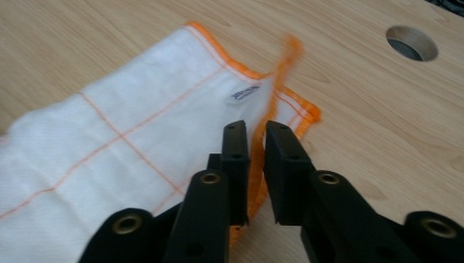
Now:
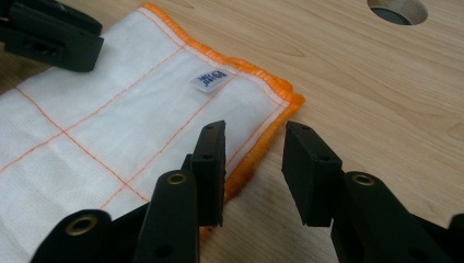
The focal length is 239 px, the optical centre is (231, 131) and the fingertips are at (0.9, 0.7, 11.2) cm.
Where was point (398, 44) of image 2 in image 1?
[412, 78]
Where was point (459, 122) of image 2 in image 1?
[460, 155]
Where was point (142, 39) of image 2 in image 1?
[189, 56]
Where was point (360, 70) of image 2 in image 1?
[378, 100]
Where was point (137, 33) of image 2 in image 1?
[185, 50]
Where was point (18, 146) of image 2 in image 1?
[83, 147]
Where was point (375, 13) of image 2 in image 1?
[392, 47]
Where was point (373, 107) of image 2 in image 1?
[388, 136]
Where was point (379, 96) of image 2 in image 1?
[393, 126]
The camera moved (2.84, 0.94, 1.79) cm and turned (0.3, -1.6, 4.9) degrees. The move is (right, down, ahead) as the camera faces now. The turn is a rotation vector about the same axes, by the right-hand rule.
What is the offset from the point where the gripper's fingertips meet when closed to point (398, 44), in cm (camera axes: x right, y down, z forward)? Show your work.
Same point in image 1: (412, 78)
Lens distortion: small
With the camera's turn undone = (412, 78) rotated by (-0.3, 1.6, -4.9) degrees = (417, 62)
Parallax in x = 417 − 398 = 19 px
Pixels from centre = 417 − 231 = 186 px
Depth = (focal length × move right − pixels from centre × move ahead) ÷ parallax = (239 × 2.84 − 186 × 1.79) ÷ 19 = (678.76 − 332.94) ÷ 19 = 345.82 ÷ 19 = 18.2 cm
Right of the camera ≈ 12.9 cm
Down from the camera ≈ -6.7 cm
Offset = (right, down, depth) − fingertips = (12.9, -6.7, 18.2) − (0.9, 0.7, 11.2) = (12.0, -7.4, 7.0) cm
Between the fingers? no
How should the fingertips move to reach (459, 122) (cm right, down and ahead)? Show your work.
Same point in image 1: (460, 155)
Lens distortion: small
With the camera's turn undone = (460, 155) rotated by (-0.3, 1.6, -4.9) degrees = (475, 136)
Parallax in x = 475 − 459 = 16 px
Pixels from centre = 475 − 231 = 244 px
Depth = (focal length × move right − pixels from centre × move ahead) ÷ parallax = (239 × 2.84 − 244 × 1.79) ÷ 16 = (678.76 − 436.76) ÷ 16 = 242 ÷ 16 = 15.1 cm
Right of the camera = (x − centre x) × depth ÷ focal length = (459 − 231) × 15.1 ÷ 239 = 14.4 cm
Down from the camera = (y − centre y) × depth ÷ focal length = (122 − 131) × 15.1 ÷ 239 = -0.6 cm
Offset = (right, down, depth) − fingertips = (14.4, -0.6, 15.1) − (0.9, 0.7, 11.2) = (13.5, -1.3, 3.9) cm
Between the fingers? no
